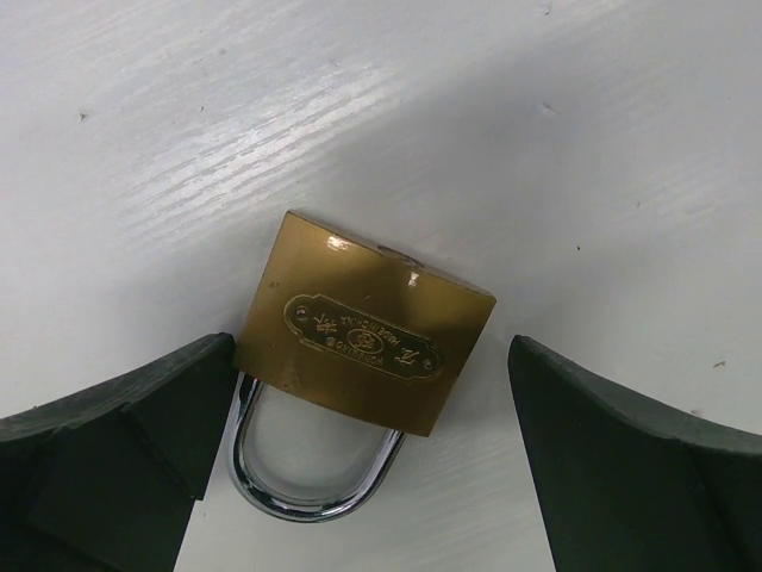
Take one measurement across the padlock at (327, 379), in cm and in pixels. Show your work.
Actual size ≈ 6.4 cm
Opposite edges: (238, 344), (433, 422)
Size in pixels = √((433 - 238)² + (422 - 344)²) = 210 px
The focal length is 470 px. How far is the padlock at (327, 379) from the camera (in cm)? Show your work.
Depth = focal length · actual size / size in pixels = 470 · 6.4 / 210 = 14.3 cm
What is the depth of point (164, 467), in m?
0.103
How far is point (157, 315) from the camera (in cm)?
14.9
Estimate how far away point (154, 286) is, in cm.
14.6
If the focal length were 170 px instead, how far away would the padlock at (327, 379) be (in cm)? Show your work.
Depth = focal length · actual size / size in pixels = 170 · 6.4 / 210 = 5.2 cm
